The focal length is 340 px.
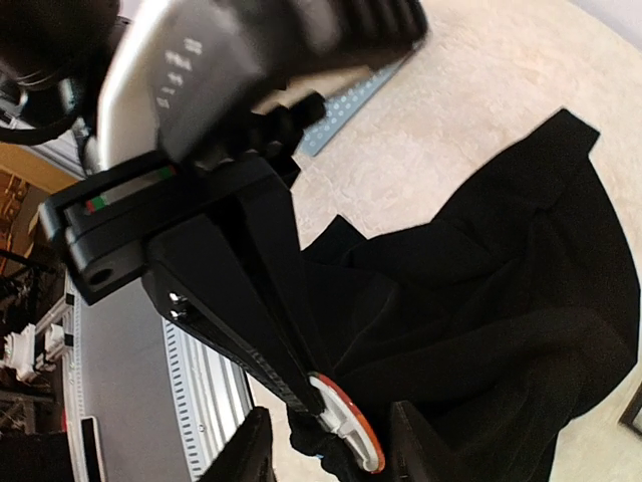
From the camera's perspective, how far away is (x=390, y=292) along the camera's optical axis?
34.7cm

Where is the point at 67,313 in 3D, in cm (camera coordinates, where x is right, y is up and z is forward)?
(-66.3, -18.6, 70.1)

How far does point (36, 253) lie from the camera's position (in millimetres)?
2696

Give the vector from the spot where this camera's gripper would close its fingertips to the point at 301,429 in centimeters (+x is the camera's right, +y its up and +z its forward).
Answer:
(-1.0, -1.8, 2.2)

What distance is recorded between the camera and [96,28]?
90 millimetres

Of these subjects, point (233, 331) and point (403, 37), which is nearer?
point (403, 37)

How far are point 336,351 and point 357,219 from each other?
0.158 m

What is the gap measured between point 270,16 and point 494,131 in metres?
0.408

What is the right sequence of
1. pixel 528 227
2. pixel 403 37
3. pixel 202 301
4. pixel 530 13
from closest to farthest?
pixel 403 37 < pixel 202 301 < pixel 528 227 < pixel 530 13

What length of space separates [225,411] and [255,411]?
37.2cm

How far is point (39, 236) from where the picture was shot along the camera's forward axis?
275.3cm

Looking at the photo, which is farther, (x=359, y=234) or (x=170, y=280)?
(x=359, y=234)

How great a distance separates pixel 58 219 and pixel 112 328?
2.062ft

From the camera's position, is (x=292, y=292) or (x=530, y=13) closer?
(x=292, y=292)

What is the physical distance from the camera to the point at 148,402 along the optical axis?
463 millimetres

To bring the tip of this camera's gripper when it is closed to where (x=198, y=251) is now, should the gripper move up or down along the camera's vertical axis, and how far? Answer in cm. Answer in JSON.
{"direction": "up", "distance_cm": 5.0}

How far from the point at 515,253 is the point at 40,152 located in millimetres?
877

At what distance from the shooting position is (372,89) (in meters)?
0.465

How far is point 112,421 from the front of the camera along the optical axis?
49.1 centimetres

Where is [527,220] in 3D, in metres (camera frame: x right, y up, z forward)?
(0.200, 0.021, 0.295)

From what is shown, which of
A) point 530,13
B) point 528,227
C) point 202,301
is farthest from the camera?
point 530,13

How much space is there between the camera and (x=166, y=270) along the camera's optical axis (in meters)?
0.089

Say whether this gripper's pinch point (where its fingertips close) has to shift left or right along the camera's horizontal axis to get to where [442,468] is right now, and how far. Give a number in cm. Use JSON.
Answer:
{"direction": "right", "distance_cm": 2.3}

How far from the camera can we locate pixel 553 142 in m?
0.314

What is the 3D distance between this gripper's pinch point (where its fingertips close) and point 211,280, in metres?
0.053

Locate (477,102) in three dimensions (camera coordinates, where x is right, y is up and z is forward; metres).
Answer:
(0.200, 0.180, 0.388)

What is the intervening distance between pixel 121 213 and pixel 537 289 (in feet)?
1.056
